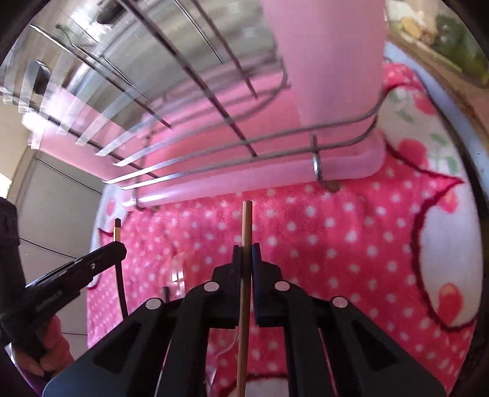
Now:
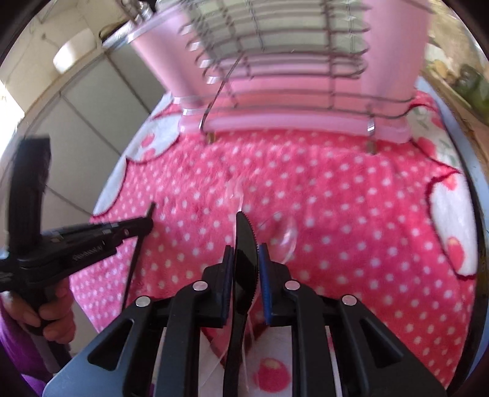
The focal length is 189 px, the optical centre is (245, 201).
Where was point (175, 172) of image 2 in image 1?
[134, 248]
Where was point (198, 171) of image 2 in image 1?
[150, 247]
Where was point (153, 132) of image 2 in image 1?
[114, 198]
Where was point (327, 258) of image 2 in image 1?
[275, 340]
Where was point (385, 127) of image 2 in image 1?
[341, 159]
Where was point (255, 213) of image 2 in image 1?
hidden
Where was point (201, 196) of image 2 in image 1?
[156, 277]
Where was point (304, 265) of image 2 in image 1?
[252, 346]
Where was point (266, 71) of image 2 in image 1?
[186, 114]
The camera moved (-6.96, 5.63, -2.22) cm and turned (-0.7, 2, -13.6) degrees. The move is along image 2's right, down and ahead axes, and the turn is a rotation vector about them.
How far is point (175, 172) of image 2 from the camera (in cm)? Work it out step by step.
Match in image 1: (134, 248)
Lens distortion: too large to triangulate
Depth by eye: about 21.8 cm
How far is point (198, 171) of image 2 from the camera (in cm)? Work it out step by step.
Match in image 1: (150, 247)
Lens distortion: too large to triangulate
Depth by eye: about 20.9 cm
